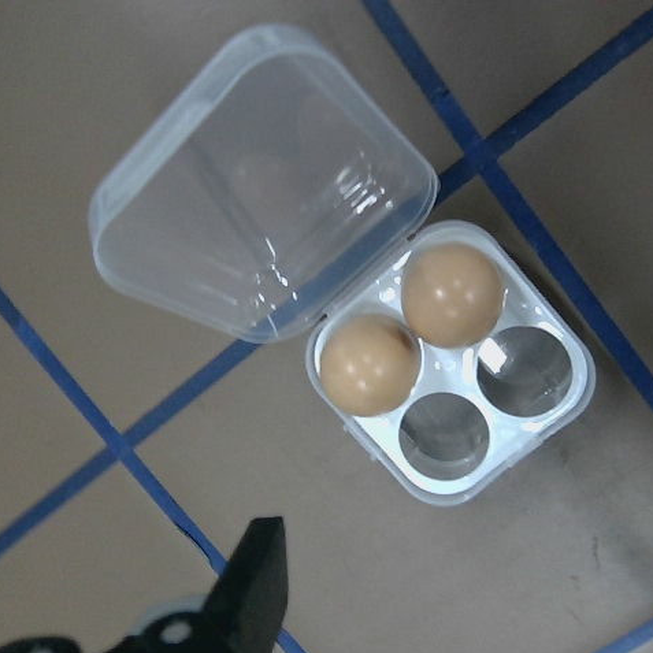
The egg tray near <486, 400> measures 101mm across.
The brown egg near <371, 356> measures 40mm across.
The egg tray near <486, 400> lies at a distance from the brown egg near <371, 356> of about 60mm.
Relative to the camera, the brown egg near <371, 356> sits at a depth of 249mm.
